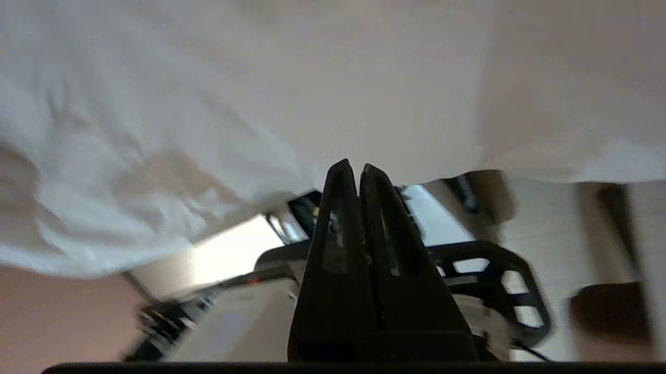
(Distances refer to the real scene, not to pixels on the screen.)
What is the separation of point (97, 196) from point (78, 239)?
11.2 cm

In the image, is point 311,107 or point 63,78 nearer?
point 311,107

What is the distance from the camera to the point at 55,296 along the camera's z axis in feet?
4.85

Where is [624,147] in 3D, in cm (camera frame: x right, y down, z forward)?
(22.5, -3.1, 25.8)

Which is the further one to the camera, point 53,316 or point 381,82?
point 53,316

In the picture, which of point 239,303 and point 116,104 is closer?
point 116,104

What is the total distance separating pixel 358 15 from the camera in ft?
0.61

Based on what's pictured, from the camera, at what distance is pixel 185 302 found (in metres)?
0.70

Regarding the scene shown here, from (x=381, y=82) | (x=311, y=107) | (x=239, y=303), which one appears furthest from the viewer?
(x=239, y=303)

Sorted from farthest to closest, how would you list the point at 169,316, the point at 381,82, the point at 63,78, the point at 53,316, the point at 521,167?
the point at 53,316
the point at 169,316
the point at 63,78
the point at 521,167
the point at 381,82

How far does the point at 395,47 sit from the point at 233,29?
0.358ft

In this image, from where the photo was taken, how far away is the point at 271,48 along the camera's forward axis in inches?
8.71

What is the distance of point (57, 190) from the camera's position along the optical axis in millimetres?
447

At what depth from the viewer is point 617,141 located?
0.837 feet

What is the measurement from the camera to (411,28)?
0.18 meters

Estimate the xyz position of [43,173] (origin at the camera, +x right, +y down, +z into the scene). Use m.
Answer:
(-0.490, -0.023, 0.560)

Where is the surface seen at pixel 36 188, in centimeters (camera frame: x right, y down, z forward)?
(-51.1, 0.3, 56.9)

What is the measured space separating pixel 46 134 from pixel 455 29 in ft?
1.87

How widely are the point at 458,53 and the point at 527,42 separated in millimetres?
42

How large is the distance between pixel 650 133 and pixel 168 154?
0.44 m

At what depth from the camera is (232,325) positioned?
49.5 centimetres

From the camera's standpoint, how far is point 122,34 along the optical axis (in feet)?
0.95

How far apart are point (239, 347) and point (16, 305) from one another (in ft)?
4.96
